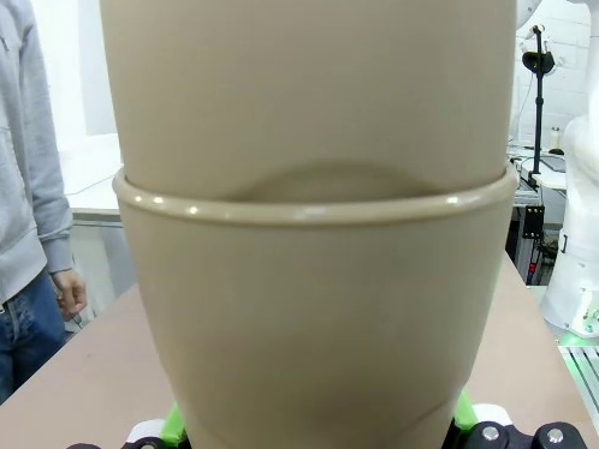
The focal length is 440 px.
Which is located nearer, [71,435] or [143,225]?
[143,225]

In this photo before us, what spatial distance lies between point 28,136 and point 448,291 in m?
0.794

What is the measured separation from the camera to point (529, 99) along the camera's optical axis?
8.492 ft

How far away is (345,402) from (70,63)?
1975 mm

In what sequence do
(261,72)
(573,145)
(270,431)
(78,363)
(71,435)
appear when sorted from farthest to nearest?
(573,145) → (78,363) → (71,435) → (270,431) → (261,72)

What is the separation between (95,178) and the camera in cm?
138.3

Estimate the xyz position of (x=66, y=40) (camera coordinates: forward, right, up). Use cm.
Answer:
(158.1, -99.3, 81.6)

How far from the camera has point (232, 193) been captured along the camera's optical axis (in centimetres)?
6.0

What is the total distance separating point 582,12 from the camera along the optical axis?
108.38 inches

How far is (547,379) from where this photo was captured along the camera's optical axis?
0.405 m

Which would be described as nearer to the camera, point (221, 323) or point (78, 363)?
point (221, 323)

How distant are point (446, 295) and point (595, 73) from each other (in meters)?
0.782

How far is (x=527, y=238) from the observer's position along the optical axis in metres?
1.969

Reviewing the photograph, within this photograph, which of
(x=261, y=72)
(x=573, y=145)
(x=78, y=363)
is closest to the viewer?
(x=261, y=72)

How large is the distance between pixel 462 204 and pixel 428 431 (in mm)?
54

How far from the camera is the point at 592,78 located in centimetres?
61.6

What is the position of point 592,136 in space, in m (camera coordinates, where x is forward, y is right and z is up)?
(0.631, 0.514, 0.160)

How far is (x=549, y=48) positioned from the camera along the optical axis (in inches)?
68.15

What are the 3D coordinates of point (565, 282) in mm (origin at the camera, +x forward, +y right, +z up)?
(724, 514, -105)

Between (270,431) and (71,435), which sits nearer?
(270,431)

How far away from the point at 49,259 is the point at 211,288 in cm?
80.8

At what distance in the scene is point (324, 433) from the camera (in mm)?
76

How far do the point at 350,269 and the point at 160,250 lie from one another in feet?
0.098
